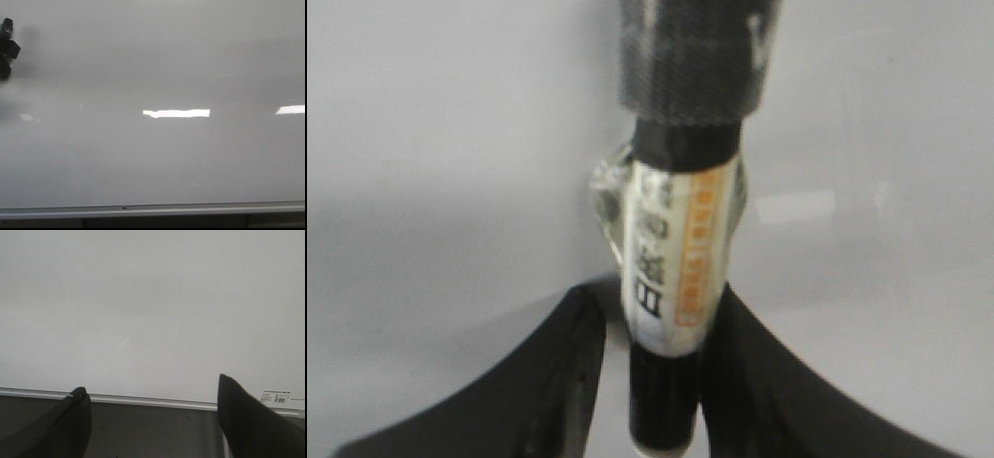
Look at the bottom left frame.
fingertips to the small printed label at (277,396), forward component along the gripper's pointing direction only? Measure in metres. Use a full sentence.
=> The approach-axis offset between the TCP and the small printed label at (277,396) is 0.247 metres.
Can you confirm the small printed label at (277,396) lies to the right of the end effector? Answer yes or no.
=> Yes.
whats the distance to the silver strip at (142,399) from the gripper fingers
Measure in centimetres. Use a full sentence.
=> The silver strip at (142,399) sits 31.3 centimetres from the gripper's fingertips.
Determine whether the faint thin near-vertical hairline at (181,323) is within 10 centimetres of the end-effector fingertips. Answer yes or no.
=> No.
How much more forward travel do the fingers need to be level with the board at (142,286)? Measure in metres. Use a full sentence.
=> Looking down the gripper's axis, the fingertips are behind the board at (142,286) by 0.227 metres.
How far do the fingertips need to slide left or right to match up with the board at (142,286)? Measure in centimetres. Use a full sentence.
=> Seen from the wrist camera, the board at (142,286) is offset from the fingertips by 1.6 centimetres left.
